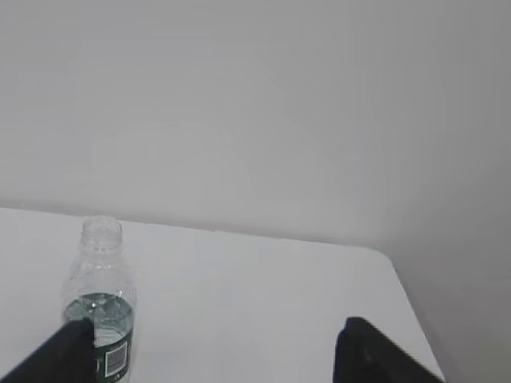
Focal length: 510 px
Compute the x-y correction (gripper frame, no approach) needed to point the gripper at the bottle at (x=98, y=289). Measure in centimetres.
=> Left: 8.3 centimetres / down: 12.9 centimetres.
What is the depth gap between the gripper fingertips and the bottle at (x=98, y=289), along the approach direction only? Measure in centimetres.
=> Approx. 23.8 centimetres.
